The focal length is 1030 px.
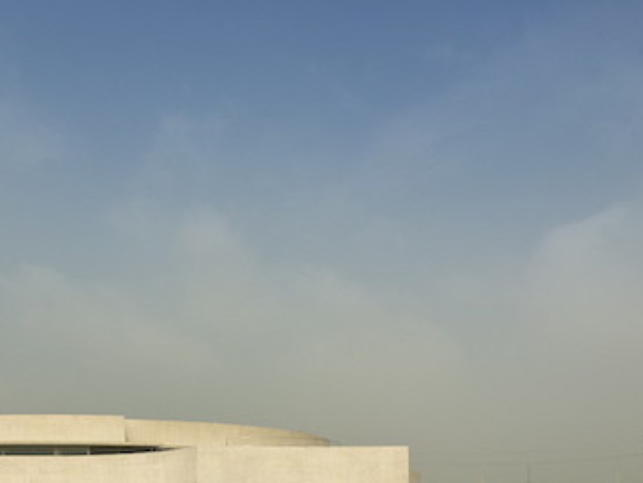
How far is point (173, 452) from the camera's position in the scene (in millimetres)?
54258

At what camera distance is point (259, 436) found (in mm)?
60777

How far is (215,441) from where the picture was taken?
196ft

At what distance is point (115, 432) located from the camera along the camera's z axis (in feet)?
189

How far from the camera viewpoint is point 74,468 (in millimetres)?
54888

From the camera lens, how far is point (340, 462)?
53277mm

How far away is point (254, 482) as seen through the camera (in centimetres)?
5330
